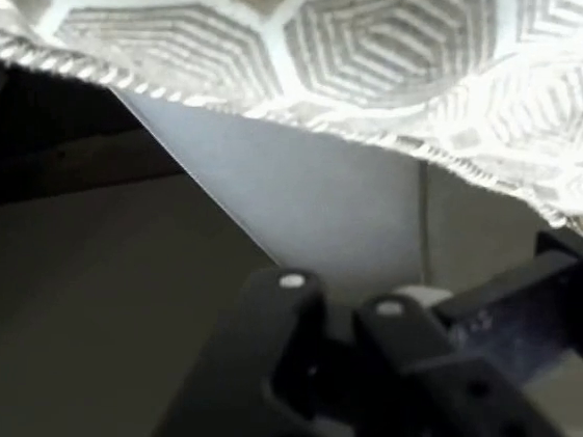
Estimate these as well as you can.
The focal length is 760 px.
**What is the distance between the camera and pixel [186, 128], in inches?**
Roughly 21.9 in from the viewpoint.

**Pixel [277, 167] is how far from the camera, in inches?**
About 22.2 in.

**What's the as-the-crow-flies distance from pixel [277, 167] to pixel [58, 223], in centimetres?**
~58.8 cm

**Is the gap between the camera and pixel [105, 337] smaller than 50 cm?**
no

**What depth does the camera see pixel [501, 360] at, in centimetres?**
Estimated at 13.4 cm.

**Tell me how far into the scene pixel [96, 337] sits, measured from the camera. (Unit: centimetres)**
I'd say 90.9 cm.

